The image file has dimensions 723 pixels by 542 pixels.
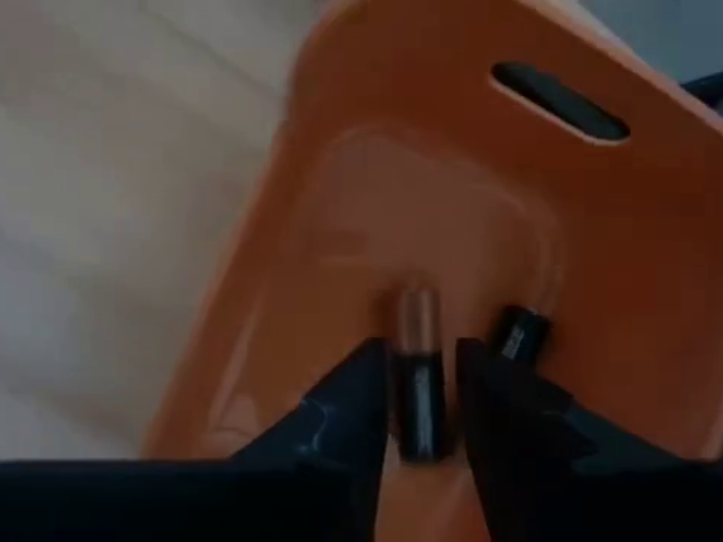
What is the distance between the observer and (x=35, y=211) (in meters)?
0.122

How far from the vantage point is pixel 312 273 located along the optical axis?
0.135 m

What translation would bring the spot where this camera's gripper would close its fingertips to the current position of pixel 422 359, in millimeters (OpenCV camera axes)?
(4, 5, 24)

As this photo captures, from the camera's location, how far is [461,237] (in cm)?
14.3

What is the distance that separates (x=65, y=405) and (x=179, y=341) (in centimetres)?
3.3

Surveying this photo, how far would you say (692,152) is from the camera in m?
0.099

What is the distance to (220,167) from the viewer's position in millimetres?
131

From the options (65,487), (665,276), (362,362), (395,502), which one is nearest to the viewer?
(65,487)

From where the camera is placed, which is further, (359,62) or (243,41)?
(243,41)

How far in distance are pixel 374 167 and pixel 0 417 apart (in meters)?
0.116

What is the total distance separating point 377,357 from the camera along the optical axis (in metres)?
0.093

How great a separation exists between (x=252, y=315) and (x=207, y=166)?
41 mm

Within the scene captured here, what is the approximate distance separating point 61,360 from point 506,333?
121 millimetres

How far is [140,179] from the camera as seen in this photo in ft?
0.416

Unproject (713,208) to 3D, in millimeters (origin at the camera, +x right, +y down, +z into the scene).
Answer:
(77, -14, 104)

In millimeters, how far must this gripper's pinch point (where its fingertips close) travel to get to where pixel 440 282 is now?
38

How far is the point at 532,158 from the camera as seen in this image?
0.131 m

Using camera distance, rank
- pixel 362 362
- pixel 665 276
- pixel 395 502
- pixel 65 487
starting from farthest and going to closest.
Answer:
pixel 395 502 > pixel 665 276 > pixel 362 362 > pixel 65 487

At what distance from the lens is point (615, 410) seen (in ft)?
0.385

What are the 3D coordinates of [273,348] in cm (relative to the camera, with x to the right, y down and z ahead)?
(-2.4, 2.1, 13.4)

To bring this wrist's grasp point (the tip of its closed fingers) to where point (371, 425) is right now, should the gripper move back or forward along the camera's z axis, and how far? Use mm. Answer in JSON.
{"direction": "back", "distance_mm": 37}

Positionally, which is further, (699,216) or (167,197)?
(167,197)

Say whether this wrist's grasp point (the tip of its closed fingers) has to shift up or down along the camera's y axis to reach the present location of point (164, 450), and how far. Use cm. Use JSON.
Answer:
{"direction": "down", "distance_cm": 2.7}

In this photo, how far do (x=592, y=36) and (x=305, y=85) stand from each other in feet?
0.169

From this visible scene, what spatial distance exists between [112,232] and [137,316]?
2.3 cm

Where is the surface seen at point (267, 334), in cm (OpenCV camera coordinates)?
(-2.6, 1.7, 13.4)

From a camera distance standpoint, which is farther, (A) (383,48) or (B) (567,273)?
(B) (567,273)
